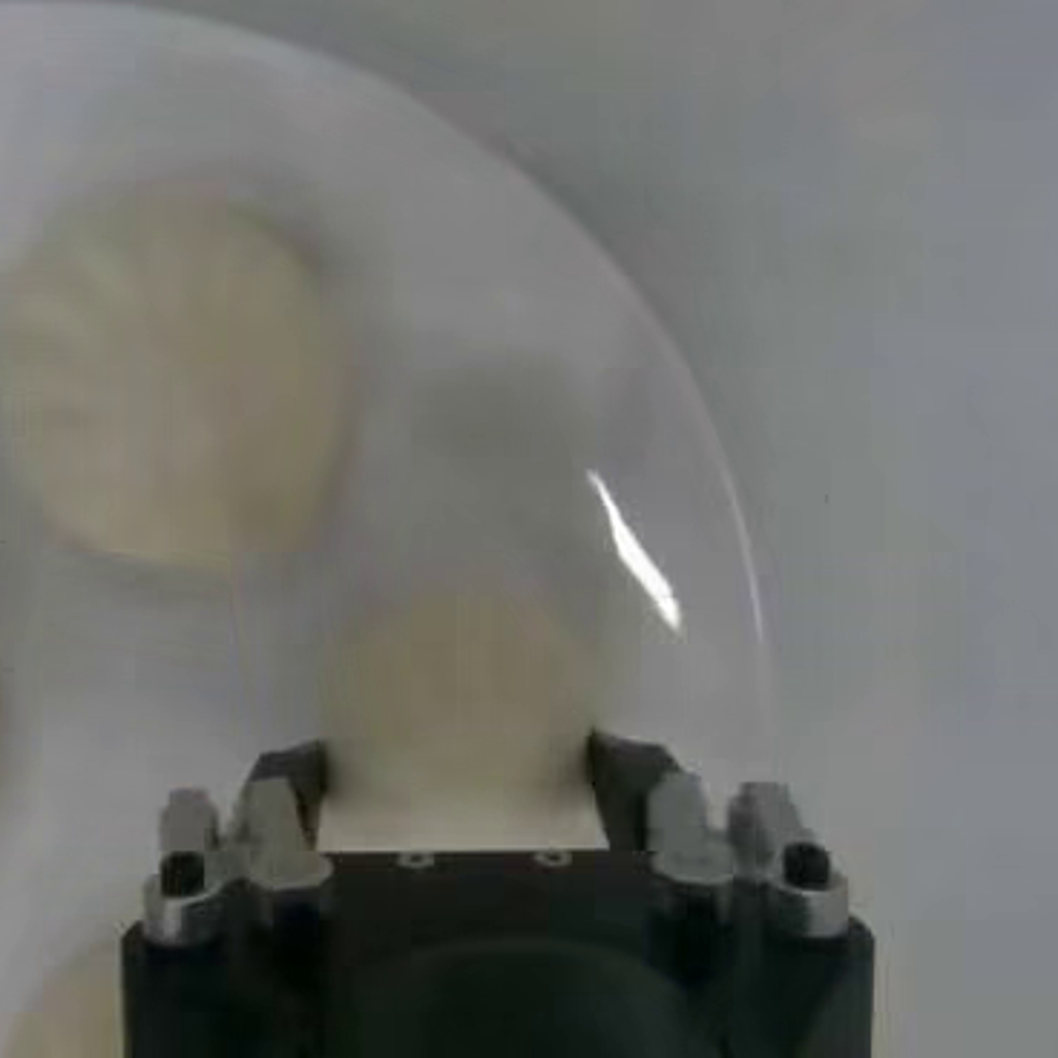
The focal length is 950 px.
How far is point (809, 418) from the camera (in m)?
0.290
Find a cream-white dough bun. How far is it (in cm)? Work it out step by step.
Location: (171, 369)
Opposite edges: (119, 555), (220, 201)
Size in pixels = √((220 − 119)² + (555 − 201)²) = 368 px
Physical size ≈ 8.6 cm
Depth = focal length × physical size / size in pixels = 950 × 8.6 / 368 = 22.2 cm
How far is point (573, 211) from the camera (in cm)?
26.4
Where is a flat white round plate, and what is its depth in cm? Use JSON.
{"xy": [656, 490], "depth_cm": 25.2}
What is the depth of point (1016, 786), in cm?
32.3
